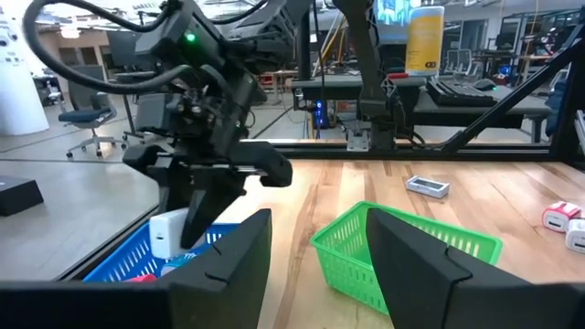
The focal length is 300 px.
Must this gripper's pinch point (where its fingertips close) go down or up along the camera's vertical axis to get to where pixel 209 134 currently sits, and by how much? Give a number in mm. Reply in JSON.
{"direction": "up", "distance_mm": 50}

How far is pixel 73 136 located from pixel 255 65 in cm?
562.8

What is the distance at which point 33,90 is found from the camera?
4.501 m

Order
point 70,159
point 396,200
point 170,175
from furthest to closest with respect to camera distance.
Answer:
1. point 70,159
2. point 396,200
3. point 170,175

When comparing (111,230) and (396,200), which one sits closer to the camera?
(396,200)

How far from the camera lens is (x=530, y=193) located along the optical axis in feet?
1.580

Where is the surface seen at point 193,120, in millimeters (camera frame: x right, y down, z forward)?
(-93, -43, 269)

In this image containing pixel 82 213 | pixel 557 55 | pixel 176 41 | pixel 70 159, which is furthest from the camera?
pixel 70 159

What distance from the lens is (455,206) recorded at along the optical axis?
1.490 feet

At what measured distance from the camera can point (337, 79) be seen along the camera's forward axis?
1046 millimetres

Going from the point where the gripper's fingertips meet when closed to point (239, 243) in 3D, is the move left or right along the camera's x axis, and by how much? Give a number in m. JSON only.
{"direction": "left", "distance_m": 0.024}

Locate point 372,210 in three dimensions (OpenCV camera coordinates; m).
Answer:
(0.027, 0.015, 0.104)

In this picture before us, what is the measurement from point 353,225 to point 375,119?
376 millimetres

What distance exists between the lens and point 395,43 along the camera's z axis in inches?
41.21

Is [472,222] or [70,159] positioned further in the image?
[70,159]

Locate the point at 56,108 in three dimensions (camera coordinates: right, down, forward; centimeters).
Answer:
(-420.5, -103.8, 515.3)

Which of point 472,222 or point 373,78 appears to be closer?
point 472,222

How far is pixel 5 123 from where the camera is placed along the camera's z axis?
430.1 centimetres

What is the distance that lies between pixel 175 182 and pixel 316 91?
82.1 centimetres

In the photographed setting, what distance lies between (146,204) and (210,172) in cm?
247.9

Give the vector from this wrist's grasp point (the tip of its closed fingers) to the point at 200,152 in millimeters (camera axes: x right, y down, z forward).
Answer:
(-103, -34, 180)

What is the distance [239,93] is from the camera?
32.5 cm

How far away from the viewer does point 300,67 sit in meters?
1.078

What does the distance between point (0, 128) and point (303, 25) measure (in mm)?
5408

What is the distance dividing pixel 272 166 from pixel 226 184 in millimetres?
51

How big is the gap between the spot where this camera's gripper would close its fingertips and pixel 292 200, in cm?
39.7

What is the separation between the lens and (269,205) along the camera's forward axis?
0.495m
